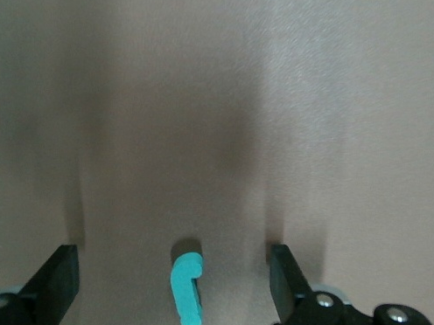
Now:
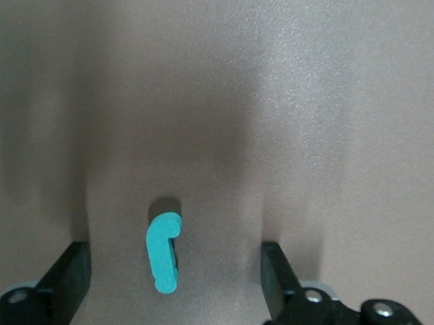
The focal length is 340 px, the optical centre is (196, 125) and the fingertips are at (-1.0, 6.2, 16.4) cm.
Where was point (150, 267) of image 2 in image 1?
[176, 306]
